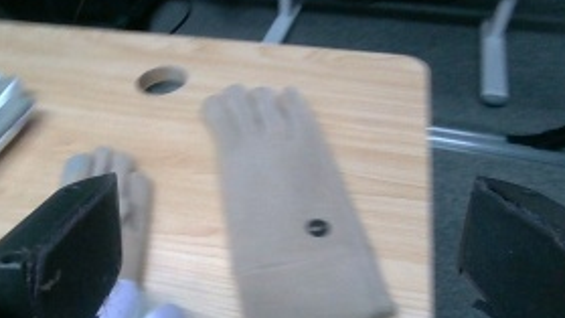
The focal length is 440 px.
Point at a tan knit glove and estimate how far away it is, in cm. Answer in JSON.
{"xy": [288, 215], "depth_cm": 29.3}
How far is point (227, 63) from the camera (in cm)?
45.0
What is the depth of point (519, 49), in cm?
159.3
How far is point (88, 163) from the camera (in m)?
0.337
